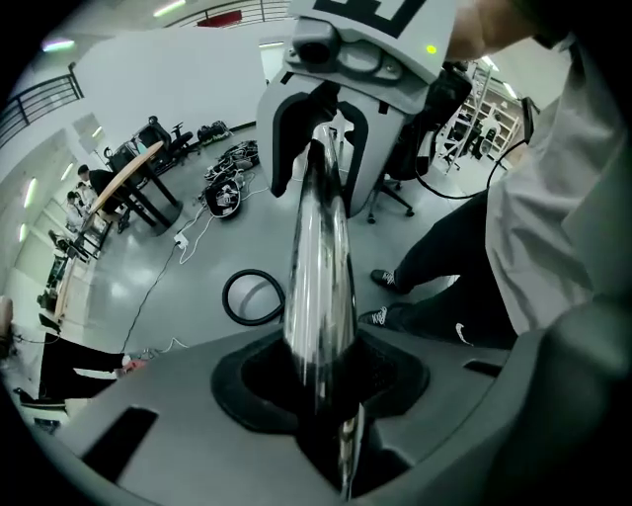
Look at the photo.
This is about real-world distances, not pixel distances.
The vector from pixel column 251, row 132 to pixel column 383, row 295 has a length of 361 cm.
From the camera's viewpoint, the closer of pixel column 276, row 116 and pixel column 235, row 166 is pixel column 276, row 116.
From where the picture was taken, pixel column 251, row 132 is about 248 cm away.
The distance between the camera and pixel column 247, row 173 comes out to 162 cm.
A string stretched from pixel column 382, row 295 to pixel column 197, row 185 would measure 244 cm.
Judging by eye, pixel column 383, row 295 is 87 cm from the camera.
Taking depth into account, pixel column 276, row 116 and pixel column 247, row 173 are 191 cm apart.
